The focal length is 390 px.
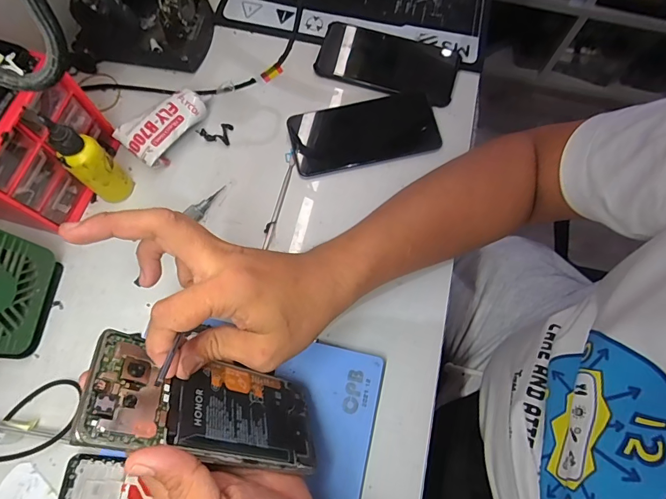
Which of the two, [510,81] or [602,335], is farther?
[510,81]

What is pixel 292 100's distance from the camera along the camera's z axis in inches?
18.45

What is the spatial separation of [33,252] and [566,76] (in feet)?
5.488

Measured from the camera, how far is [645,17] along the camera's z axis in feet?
4.142

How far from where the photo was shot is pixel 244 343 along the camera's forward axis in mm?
262

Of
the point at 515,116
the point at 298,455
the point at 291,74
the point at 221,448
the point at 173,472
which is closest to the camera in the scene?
the point at 173,472

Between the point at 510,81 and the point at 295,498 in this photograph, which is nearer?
the point at 295,498

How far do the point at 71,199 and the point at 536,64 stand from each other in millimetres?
1534

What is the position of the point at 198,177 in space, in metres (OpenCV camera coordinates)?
(-0.145, -0.078, 0.427)

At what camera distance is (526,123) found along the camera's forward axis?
1.407 metres

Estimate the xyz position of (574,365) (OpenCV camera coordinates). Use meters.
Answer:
(0.213, 0.102, 0.347)

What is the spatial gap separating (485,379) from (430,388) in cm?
14.2

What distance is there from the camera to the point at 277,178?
0.434m

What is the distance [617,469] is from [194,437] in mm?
263

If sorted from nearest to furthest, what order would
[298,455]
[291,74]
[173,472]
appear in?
[173,472]
[298,455]
[291,74]

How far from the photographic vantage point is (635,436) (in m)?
0.248

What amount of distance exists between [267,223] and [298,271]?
14.7cm

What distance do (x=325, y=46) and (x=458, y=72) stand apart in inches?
6.39

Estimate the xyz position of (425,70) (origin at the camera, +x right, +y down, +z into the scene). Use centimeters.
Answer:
(10.9, -21.3, 46.7)

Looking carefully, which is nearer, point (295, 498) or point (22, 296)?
point (295, 498)

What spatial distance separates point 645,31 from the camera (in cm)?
130.0

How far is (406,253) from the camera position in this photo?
12.60 inches

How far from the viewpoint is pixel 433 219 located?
1.067ft
